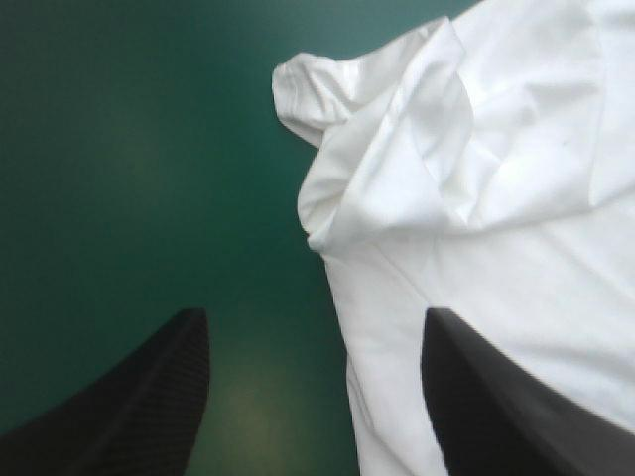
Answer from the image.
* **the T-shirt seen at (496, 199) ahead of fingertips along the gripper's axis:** 19.1 centimeters
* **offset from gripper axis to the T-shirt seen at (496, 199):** 11.5 centimeters to the right, 3.0 centimeters down
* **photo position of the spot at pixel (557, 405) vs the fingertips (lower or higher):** lower
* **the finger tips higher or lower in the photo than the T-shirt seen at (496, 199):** lower
